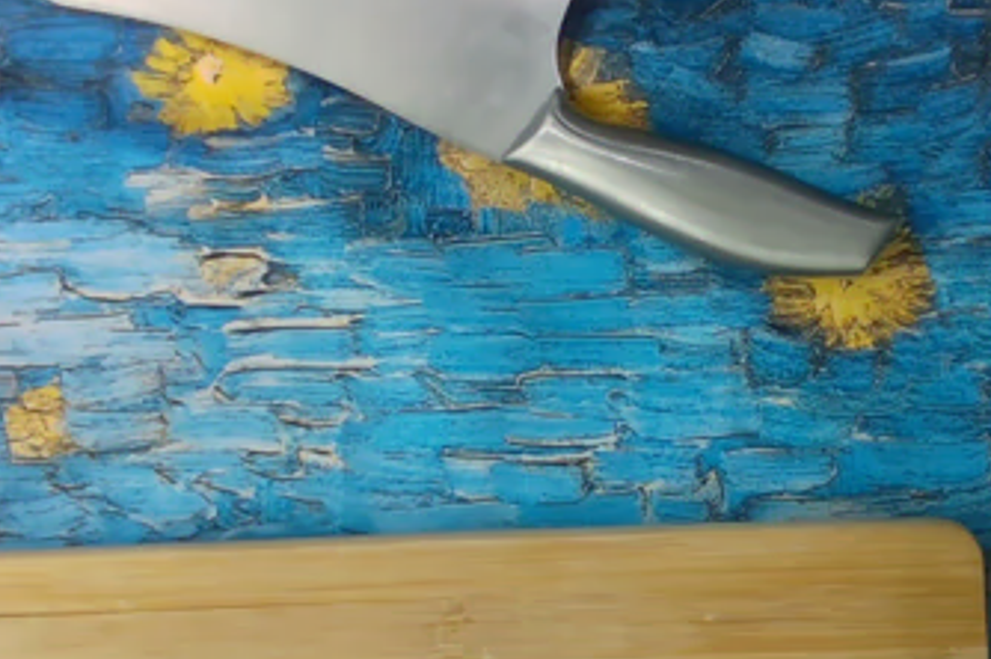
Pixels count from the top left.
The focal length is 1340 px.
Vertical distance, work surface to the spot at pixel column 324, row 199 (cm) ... 0.0
